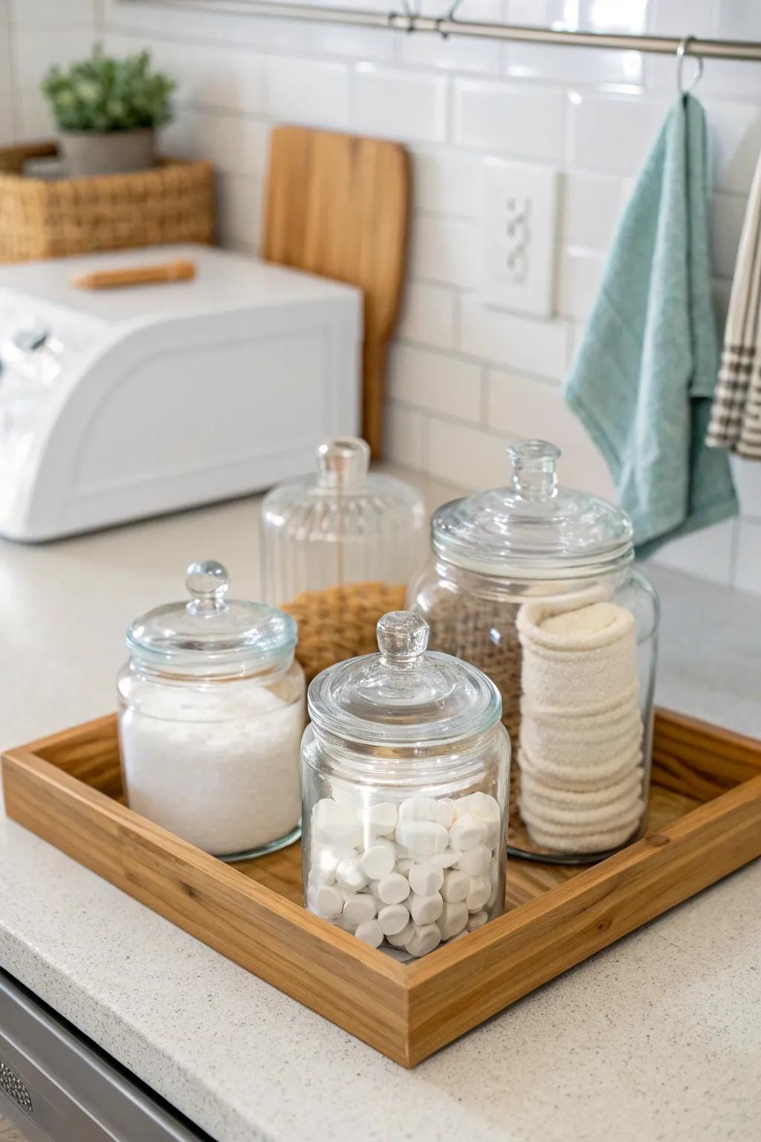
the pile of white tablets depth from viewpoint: 1.20 m
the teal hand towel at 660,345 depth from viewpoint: 1.67 m
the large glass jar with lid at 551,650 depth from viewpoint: 1.30 m
